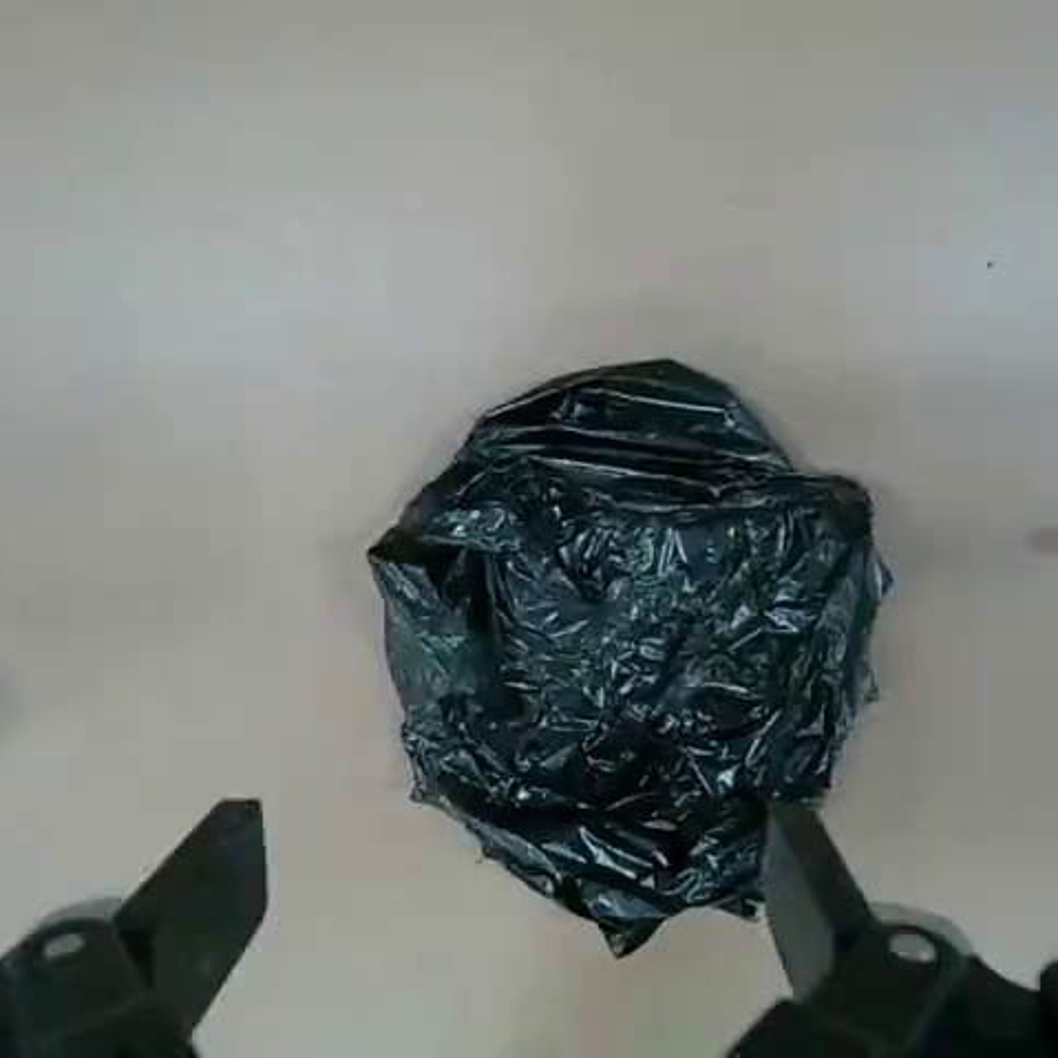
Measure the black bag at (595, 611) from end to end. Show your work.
Physical size: about 33.1 cm
Edge pixels: (429, 484), (827, 788)
Apparent size = sqrt((827 - 429)^2 + (788 - 484)^2) = 501 px
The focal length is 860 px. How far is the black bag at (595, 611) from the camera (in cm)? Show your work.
Distance from the camera = focal length * physical size / apparent size = 860 * 33.1 / 501 = 56.8 cm
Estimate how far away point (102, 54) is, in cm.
53.3
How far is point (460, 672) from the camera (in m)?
0.577
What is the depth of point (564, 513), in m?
0.557
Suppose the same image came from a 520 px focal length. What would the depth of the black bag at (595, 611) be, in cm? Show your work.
Distance from the camera = focal length * physical size / apparent size = 520 * 33.1 / 501 = 34.4 cm
